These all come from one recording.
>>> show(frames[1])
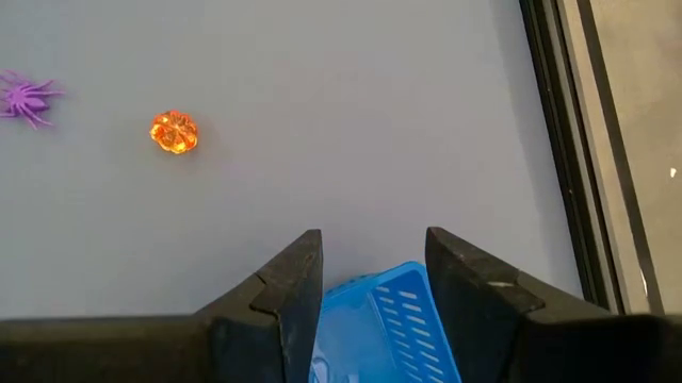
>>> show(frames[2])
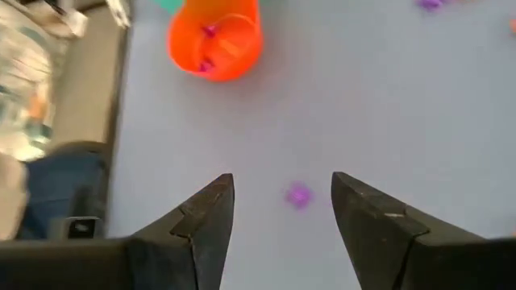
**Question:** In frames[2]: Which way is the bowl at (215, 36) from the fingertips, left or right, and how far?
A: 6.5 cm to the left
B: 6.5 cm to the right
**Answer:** A: 6.5 cm to the left

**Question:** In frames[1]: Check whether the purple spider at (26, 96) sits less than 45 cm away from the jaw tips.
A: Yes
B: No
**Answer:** A: Yes

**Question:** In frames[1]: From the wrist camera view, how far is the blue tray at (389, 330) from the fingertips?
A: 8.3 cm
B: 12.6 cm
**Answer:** B: 12.6 cm

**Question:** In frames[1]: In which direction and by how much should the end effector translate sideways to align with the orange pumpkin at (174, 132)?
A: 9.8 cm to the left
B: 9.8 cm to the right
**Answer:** A: 9.8 cm to the left

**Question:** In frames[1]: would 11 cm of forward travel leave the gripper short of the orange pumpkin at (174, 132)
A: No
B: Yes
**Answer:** A: No

